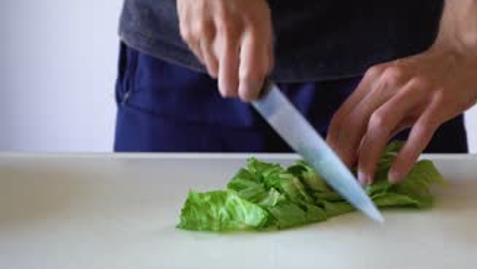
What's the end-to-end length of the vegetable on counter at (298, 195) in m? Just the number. 0.24
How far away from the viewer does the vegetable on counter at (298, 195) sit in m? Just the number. 1.22
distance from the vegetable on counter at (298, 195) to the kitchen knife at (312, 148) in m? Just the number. 0.05
